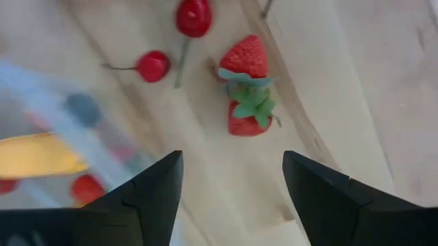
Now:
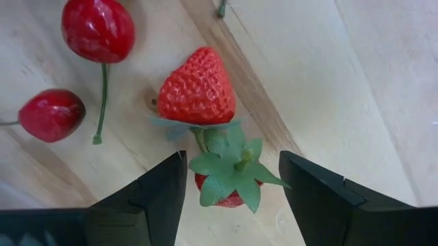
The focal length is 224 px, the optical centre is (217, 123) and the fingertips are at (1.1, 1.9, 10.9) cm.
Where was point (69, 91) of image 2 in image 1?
[163, 54]
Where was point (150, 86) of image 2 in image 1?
[211, 57]
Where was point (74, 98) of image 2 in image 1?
[167, 58]
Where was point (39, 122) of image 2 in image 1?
[148, 68]
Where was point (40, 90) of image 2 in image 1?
[148, 50]
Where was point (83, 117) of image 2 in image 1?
[169, 71]
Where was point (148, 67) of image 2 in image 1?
[213, 44]
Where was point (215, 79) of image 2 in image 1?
[259, 53]
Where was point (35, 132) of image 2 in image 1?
[144, 74]
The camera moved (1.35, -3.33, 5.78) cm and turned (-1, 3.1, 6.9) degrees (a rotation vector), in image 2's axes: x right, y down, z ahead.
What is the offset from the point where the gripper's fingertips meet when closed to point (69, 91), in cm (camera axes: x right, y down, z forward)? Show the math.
In image 1: (163, 54)
Lens distortion: small
With the camera's turn undone = (163, 54) rotated by (1, -3.1, -6.9) degrees = (141, 56)
Parallax in x = 141 - 69 = 72 px
Pixels from centre = 141 - 217 = -76 px
Depth = (focal length · move right - pixels from centre · move ahead) / parallax = (224 · 1.35 - (-76) · 5.78) / 72 = (302.4 - (-439.28)) / 72 = 741.68 / 72 = 10.3 cm
Right of the camera = (x - centre x) · depth / focal length = (69 - 217) · 10.3 / 224 = -6.8 cm
Down from the camera = (y - centre y) · depth / focal length = (91 - 123) · 10.3 / 224 = -1.5 cm
From the fingertips = (right, down, depth) - fingertips = (-6.8, -1.5, 10.3) - (1.1, 1.9, 10.9) = (-7.9, -3.4, -0.6) cm
Would the fingertips close on that exact spot? no
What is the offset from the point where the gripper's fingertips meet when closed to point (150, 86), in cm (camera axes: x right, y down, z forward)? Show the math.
In image 1: (211, 57)
Lens distortion: small
With the camera's turn undone = (211, 57) rotated by (1, -3.1, -6.9) degrees = (191, 54)
Parallax in x = 191 - 150 = 41 px
Pixels from centre = 191 - 217 = -26 px
Depth = (focal length · move right - pixels from centre · move ahead) / parallax = (224 · 1.35 - (-26) · 5.78) / 41 = (302.4 - (-150.28)) / 41 = 452.68 / 41 = 11.0 cm
Right of the camera = (x - centre x) · depth / focal length = (150 - 217) · 11.0 / 224 = -3.3 cm
Down from the camera = (y - centre y) · depth / focal length = (86 - 123) · 11.0 / 224 = -1.8 cm
From the fingertips = (right, down, depth) - fingertips = (-3.3, -1.8, 11.0) - (1.1, 1.9, 10.9) = (-4.4, -3.7, 0.1) cm
Would the fingertips close on that exact spot? no
